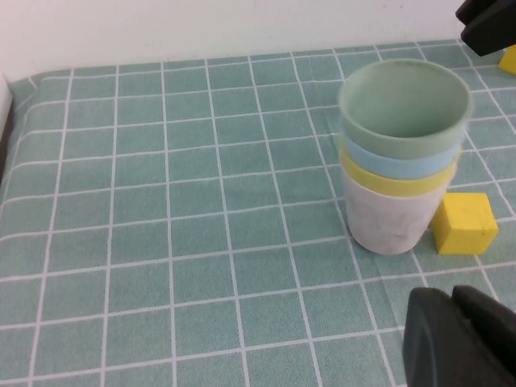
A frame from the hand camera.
**Question:** Would the robot find the green cup at (407, 108) too wide for its fingers, which open to 30mm?
1) No
2) Yes
**Answer:** 2

**Question:** Ignoring horizontal offset, is the green cup at (407, 108) down or up from the light blue cup at (416, 168) in the frame?
1) down
2) up
**Answer:** 2

**Question:** Should the green cup at (407, 108) go left or right if it is to be horizontally centred in this photo?
1) left
2) right
**Answer:** 1

**Question:** Assuming the camera doesn't move, which way should the light blue cup at (416, 168) be pushed sideways so it sits in the horizontal centre of the image?
1) left
2) right
**Answer:** 1

